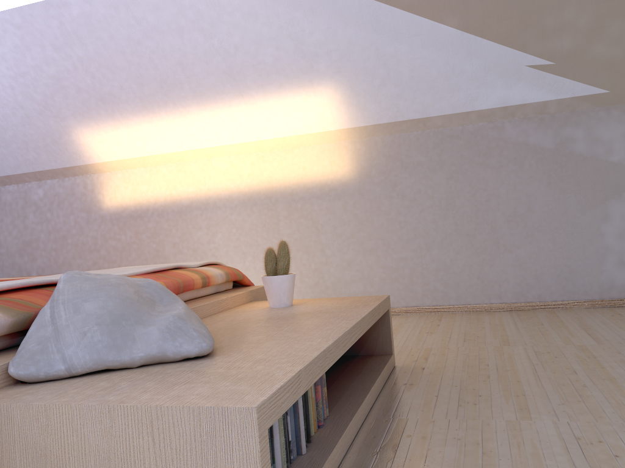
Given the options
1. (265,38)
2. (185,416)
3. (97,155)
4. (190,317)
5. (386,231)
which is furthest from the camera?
(97,155)

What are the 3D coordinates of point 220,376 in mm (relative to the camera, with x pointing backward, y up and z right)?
(-1137, -299, -194)

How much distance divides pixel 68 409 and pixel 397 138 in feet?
9.99

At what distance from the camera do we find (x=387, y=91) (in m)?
3.49

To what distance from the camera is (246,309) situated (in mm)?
2239

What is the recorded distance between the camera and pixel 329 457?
129cm

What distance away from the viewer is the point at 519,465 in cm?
129

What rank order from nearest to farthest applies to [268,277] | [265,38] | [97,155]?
[268,277] < [265,38] < [97,155]

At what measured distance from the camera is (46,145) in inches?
168

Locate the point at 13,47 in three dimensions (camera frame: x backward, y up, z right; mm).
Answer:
(-3688, 1271, -2040)

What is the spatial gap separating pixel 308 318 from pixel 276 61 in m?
2.14

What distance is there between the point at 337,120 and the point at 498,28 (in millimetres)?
1146

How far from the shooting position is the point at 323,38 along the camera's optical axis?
3306 mm

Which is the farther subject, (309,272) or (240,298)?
(309,272)

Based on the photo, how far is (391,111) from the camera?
359 cm

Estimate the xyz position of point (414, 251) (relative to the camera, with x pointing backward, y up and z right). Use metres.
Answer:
(-3.68, -0.12, 0.70)

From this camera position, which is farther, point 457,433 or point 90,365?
point 457,433

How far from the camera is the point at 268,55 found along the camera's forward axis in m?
3.44

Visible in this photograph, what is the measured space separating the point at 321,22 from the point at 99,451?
283 cm

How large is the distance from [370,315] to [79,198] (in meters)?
3.38

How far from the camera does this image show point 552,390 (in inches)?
71.7

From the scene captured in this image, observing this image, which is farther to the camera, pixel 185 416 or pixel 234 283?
pixel 234 283

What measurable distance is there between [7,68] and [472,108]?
3.22 meters
